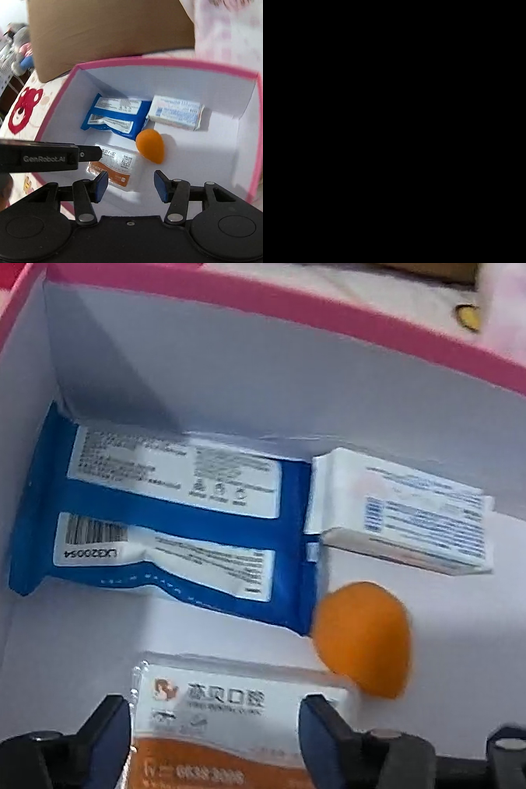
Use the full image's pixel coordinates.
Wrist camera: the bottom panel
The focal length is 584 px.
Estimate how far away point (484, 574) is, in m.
0.27
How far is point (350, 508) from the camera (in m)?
0.25
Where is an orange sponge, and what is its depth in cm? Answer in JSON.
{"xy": [362, 650], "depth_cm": 22.3}
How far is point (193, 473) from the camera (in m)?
0.24
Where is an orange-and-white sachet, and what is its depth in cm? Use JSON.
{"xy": [230, 739], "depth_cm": 20.4}
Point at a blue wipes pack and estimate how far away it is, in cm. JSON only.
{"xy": [164, 528], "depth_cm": 23.4}
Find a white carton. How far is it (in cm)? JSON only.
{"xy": [403, 517], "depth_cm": 24.9}
